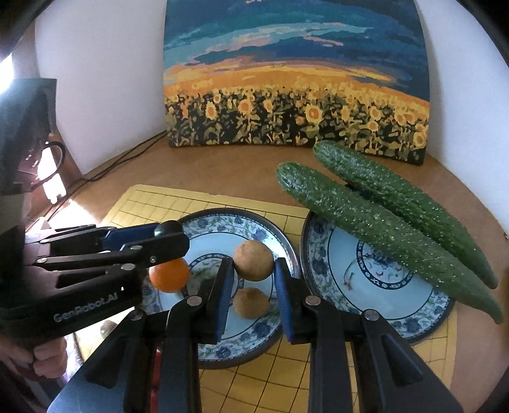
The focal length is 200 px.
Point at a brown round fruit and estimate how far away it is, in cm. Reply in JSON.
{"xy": [253, 260], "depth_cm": 11.2}
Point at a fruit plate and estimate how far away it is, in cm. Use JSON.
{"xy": [214, 231], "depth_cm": 19.4}
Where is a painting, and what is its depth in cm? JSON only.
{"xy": [273, 72], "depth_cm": 24.9}
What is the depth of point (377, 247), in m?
0.130
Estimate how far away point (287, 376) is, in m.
0.104
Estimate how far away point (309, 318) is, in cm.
6.8
